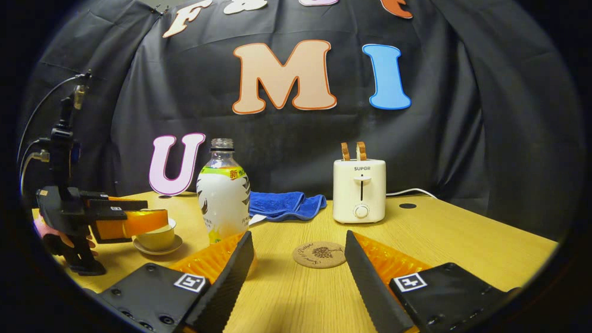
Check whether the camera can see a folded blue towel. Answer in JSON.

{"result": true}

Let me know the depth of the spot at (371, 223). Answer in m. Answer in JSON.

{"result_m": 0.415}

Locate a round cork coaster and estimate the distance from the camera (m). Answer in JSON.

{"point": [320, 254], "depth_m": 0.290}

what is distance of the bottle to the camera
Answer in m. Answer in JSON.

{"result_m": 0.193}

Please report the distance between the lens and the teacup. Answer in m. Answer in JSON.

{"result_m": 0.212}

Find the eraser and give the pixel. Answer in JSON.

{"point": null}

